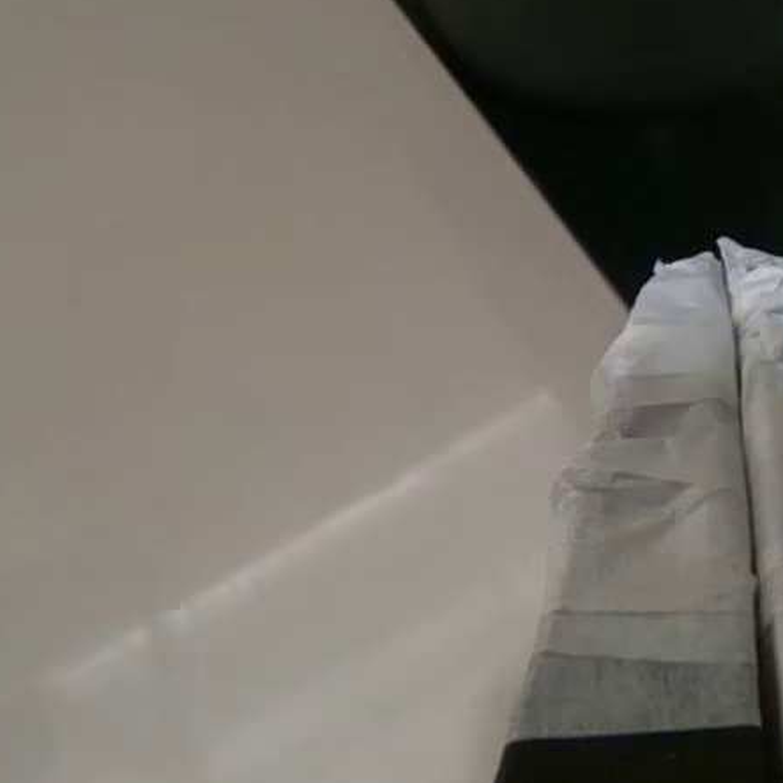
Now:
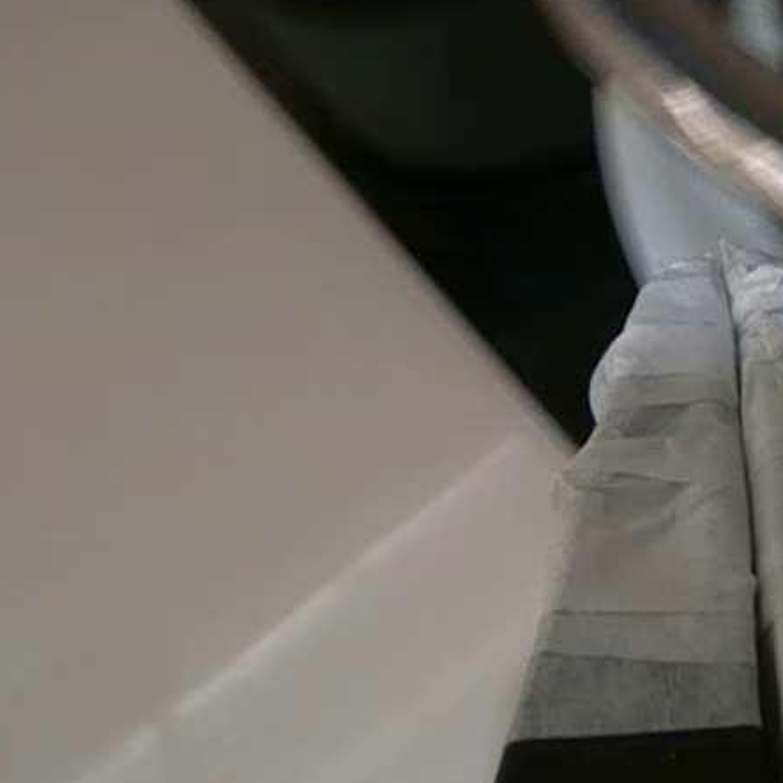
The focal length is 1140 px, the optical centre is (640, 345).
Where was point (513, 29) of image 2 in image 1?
out of view
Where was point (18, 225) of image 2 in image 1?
[135, 96]
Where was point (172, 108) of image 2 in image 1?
[299, 3]
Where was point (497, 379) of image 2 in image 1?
[607, 297]
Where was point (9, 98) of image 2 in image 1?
out of view
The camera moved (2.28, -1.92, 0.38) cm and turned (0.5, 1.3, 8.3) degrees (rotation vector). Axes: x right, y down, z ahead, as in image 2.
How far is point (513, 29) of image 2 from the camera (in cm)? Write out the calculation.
Same point in image 1: out of view, so can't triangulate
Estimated depth ~ 44.4 cm
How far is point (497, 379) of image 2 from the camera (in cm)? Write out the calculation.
Same point in image 1: (607, 297)
Lens distortion: small
Without the rotation = (607, 297) rotated by (-0.5, -1.3, -8.3) degrees = (575, 314)
Shift in x = 575 - 497 = 78 px
Pixels from centre = 575 - 640 = -65 px
Depth = (focal length * move right - pixels from centre * move ahead) / shift = (1140 * 2.28 - (-65) * 0.38) / 78 = (2599.2 - (-24.7)) / 78 = 2623.9 / 78 = 33.6 cm
